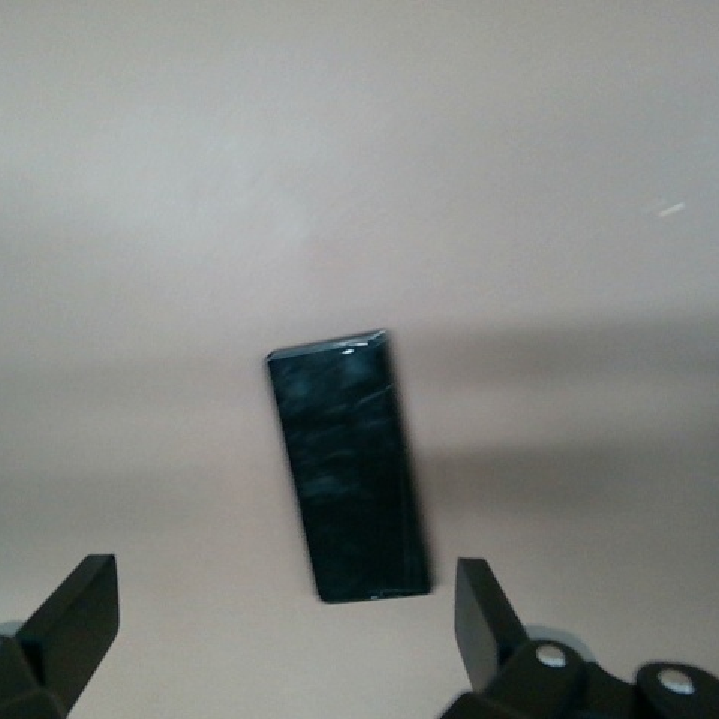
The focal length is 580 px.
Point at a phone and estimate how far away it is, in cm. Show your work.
Position in the image: (334, 388)
Edges: (326, 342), (371, 599)
Apparent size = √((371 − 326)² + (599 − 342)²) = 261 px
Physical size ≈ 16.0 cm
Depth = focal length × physical size ÷ apparent size = 580 × 16.0 ÷ 261 = 35.6 cm
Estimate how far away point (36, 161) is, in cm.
34.4
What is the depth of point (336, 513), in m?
0.347
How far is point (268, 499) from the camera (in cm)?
35.7
